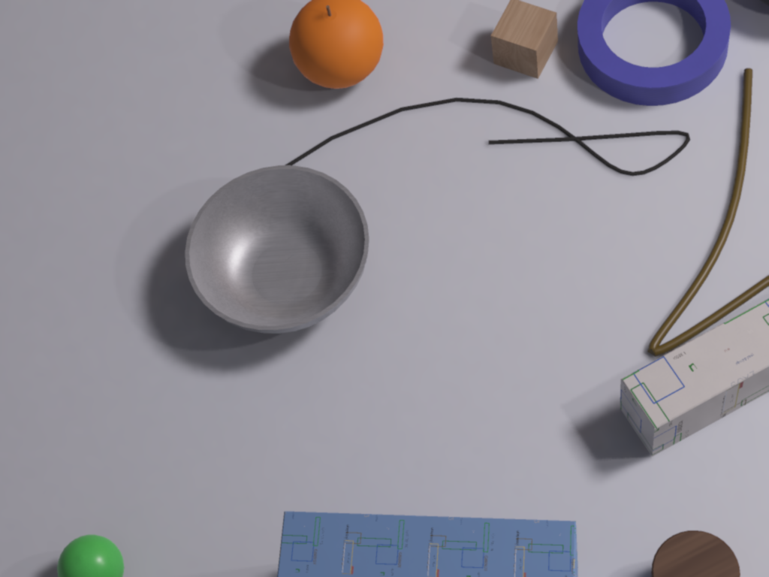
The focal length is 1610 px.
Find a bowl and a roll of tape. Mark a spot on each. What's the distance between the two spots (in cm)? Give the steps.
Bowl: pixel (277, 249), depth ≈ 115.5 cm
Roll of tape: pixel (655, 79), depth ≈ 115.8 cm
Offset across the image ≈ 29.8 cm
Depth offset = 115.8 - 115.5 = 0.3 cm
Straight-line distance = sqrt(offset across the image^2 + depth offset^2) = sqrt(29.8^2 + 0.3^2) = 29.8 cm
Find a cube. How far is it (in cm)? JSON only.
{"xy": [524, 37], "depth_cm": 117.2}
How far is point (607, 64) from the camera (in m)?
1.168
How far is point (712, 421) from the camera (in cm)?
105.7
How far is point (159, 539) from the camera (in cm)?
107.1
